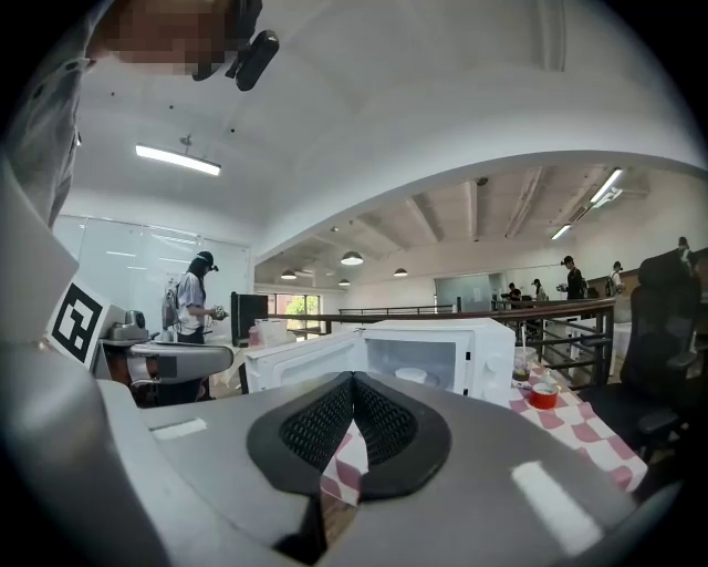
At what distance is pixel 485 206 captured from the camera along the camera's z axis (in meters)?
3.67

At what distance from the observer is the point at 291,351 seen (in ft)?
1.01

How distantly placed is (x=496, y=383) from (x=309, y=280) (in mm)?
6319

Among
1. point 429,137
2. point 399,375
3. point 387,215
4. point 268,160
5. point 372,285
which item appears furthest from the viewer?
point 372,285

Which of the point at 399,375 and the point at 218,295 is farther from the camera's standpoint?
the point at 218,295

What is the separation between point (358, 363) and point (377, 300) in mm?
6097

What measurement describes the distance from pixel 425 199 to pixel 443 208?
2.367 ft

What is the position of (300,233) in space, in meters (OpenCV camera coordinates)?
(-0.769, -0.764, 2.261)

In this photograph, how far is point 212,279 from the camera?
247.7cm

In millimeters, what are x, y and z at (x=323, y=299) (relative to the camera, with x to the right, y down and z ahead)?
(-1193, 501, 6410)

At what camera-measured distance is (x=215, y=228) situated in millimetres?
2500

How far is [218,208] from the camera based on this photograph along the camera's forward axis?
98.98 inches

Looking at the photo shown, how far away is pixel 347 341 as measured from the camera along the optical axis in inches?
18.59

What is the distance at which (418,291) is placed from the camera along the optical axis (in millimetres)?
5829

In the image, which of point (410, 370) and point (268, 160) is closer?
point (410, 370)

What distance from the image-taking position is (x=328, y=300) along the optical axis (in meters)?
6.49

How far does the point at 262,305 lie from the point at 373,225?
4.16 metres
